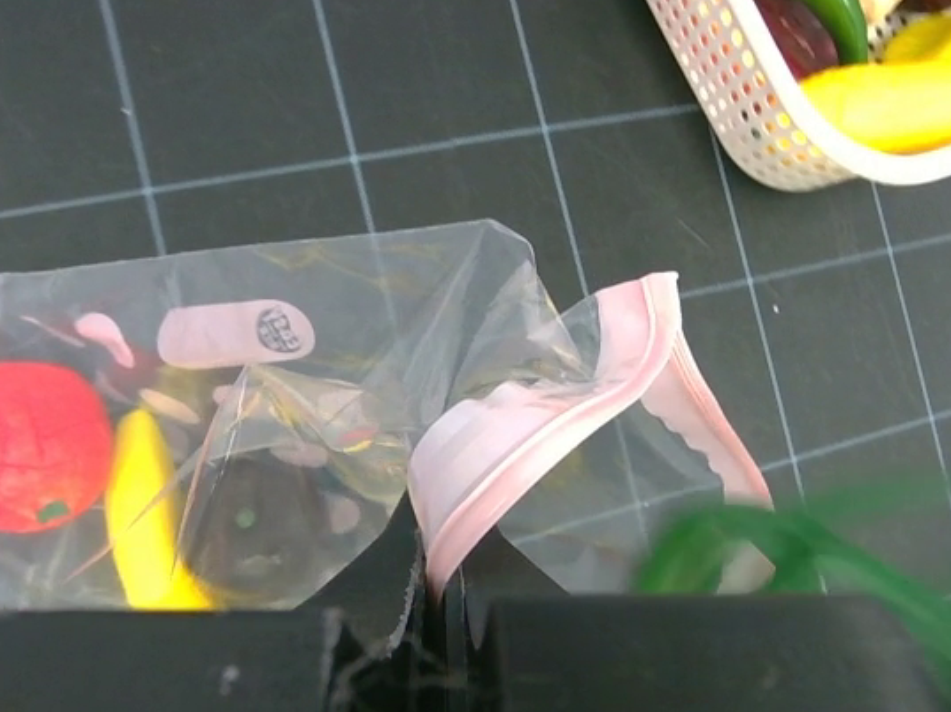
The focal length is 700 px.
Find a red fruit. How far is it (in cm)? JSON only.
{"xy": [18, 440], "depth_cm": 32.2}
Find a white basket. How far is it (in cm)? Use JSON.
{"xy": [778, 139], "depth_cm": 35.4}
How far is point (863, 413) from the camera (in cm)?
41.9
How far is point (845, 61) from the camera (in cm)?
38.1
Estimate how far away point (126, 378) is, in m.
0.337
